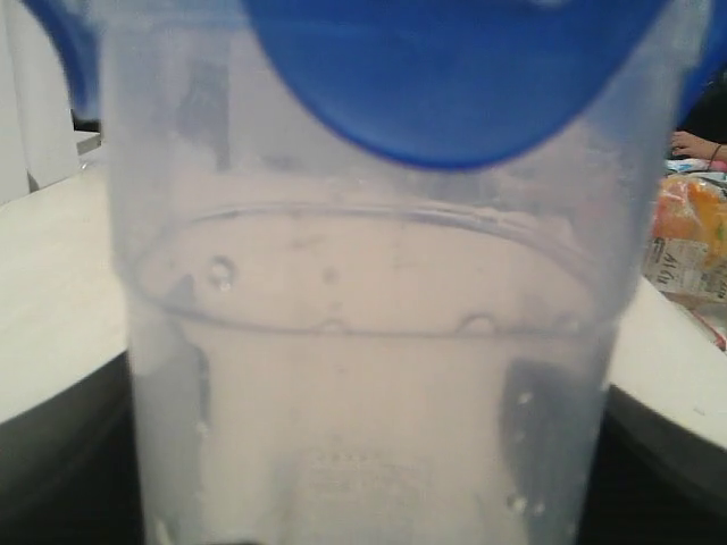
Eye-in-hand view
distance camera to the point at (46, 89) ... 68.7 centimetres
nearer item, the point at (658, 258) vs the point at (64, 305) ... The point at (64, 305)
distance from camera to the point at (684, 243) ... 80.8 centimetres
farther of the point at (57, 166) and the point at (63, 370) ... The point at (57, 166)
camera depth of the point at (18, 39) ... 62.6 centimetres
